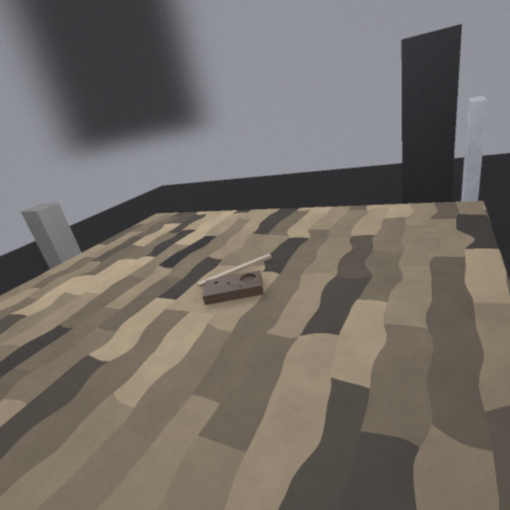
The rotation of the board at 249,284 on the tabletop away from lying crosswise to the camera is 2°.
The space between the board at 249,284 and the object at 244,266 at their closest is 0.5 in.
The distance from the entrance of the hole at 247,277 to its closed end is 0.2 in.
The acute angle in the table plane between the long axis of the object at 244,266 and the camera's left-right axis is 28°.
